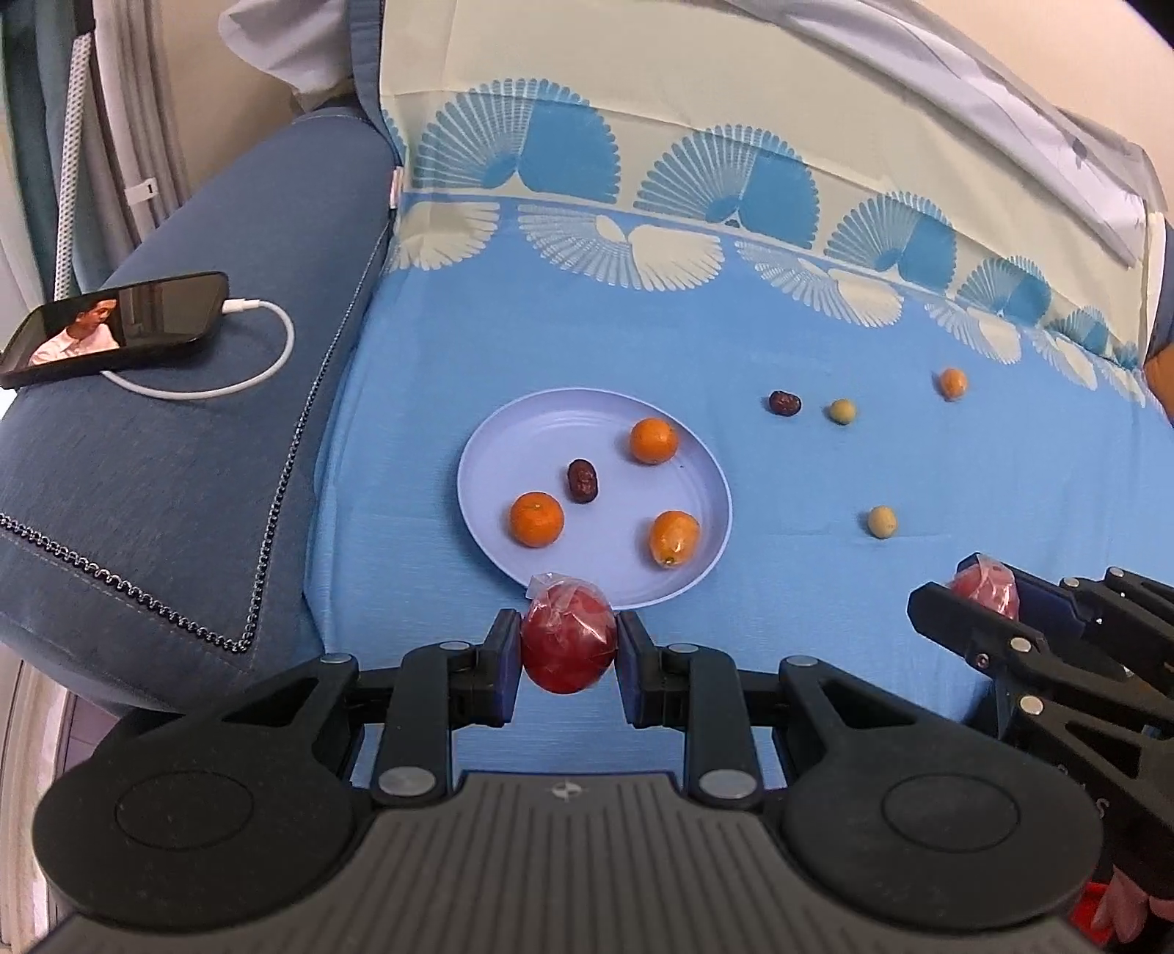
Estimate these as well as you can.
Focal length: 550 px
1. If this photo is mirrored horizontally, which side of the phone will the small orange located at (x=654, y=439) be on, left or right?
Left.
2. Scanning upward from the bottom edge of the image, which of the phone or the orange fruit located at (x=536, y=514) do you hit first?
The orange fruit.
3. Would a hand coming straight in from the right edge of the frame pass the phone's horizontal position before reaching the dark date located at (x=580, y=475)'s?
No.
4. If a portrait-mode effect kept the foreground crisp and blurred the background, which of the phone or the dark date would end up sharper?
The phone.
5. If pixel size alone were used to judge real size, would that method underestimate or overestimate the phone relative to the dark date?
Overestimate.
